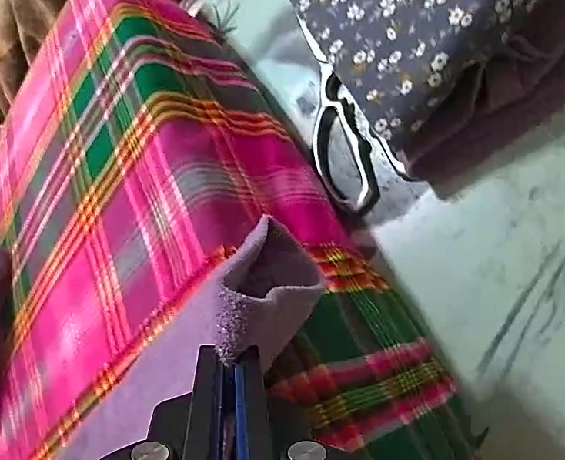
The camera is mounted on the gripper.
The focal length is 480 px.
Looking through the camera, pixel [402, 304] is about 28 centimeters away.
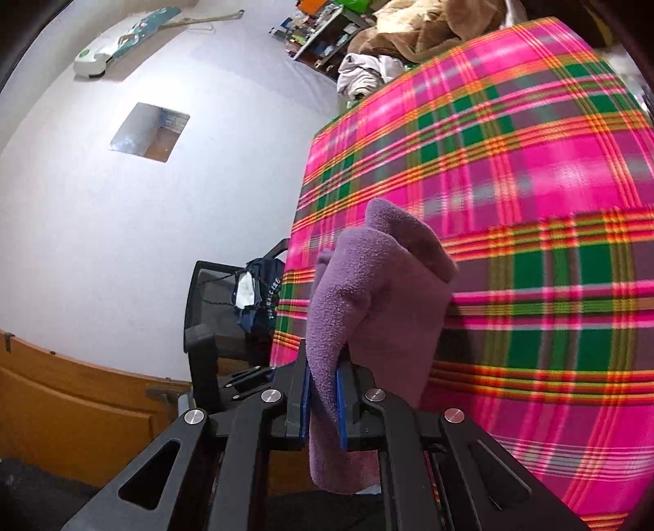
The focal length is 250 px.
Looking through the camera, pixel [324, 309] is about 11 centimeters away.
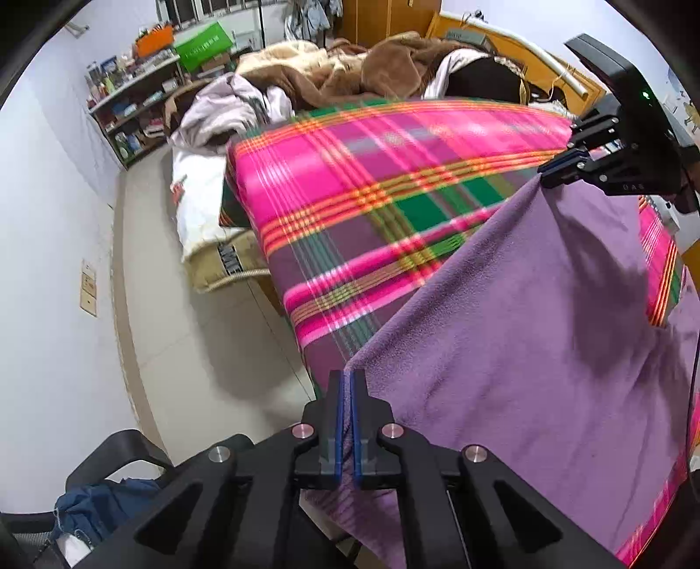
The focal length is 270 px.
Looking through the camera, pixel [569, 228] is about 17 centimeters away.
